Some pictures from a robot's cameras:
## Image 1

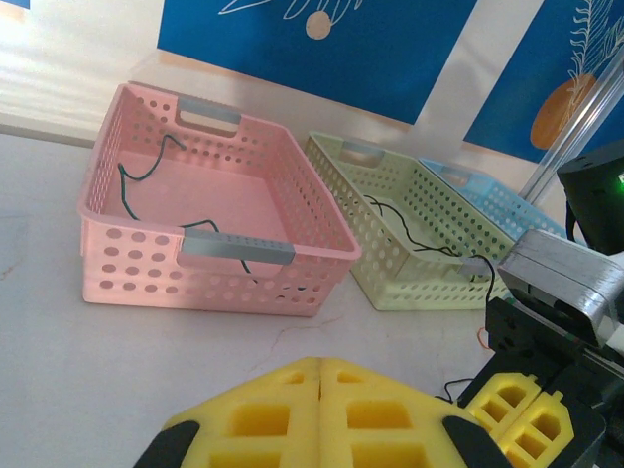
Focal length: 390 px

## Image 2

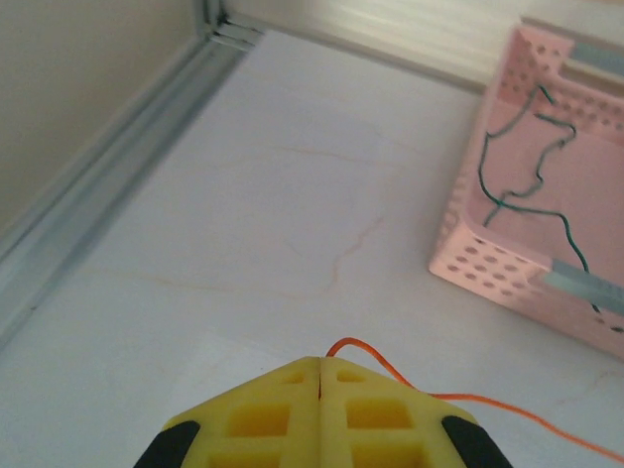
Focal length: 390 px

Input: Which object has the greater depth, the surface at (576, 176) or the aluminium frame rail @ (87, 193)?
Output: The surface at (576, 176)
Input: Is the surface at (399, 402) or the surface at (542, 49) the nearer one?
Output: The surface at (399, 402)
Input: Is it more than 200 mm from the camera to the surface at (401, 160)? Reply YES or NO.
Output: YES
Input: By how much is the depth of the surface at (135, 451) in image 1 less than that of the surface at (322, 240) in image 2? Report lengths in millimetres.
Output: 112 mm
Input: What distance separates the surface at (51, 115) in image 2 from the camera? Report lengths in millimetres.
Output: 348 mm
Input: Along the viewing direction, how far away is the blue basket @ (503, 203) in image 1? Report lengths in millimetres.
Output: 721 mm
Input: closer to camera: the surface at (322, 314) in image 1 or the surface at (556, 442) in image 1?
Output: The surface at (556, 442) in image 1
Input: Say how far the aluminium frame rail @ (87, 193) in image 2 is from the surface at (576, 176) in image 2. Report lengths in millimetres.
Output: 475 mm
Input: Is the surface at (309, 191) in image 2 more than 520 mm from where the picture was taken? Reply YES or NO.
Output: NO
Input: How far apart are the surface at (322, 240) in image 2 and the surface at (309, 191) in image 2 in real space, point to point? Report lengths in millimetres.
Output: 52 mm
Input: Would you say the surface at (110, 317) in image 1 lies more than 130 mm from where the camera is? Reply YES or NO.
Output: YES
